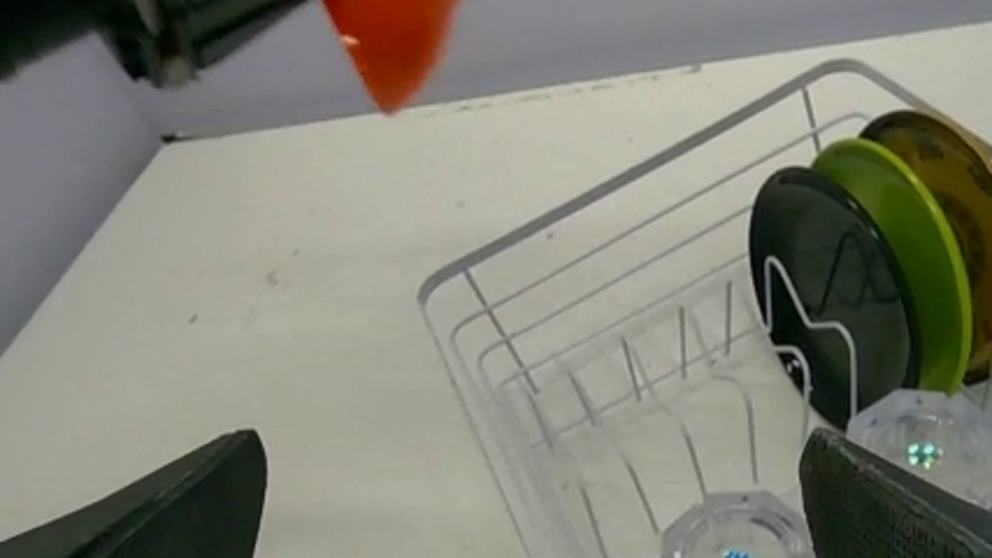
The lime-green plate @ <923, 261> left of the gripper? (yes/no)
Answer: no
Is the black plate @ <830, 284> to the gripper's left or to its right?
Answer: Right for the black plate @ <830, 284>.
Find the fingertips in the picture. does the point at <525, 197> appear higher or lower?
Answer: The point at <525, 197> is higher in the picture.
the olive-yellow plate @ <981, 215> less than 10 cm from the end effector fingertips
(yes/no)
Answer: no
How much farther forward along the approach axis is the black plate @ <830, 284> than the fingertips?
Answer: Approximately 22.7 cm.
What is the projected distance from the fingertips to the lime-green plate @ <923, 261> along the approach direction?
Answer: 20.7 cm forward.
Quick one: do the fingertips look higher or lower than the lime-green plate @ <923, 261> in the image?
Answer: In the image, the fingertips appear lower than the lime-green plate @ <923, 261>.
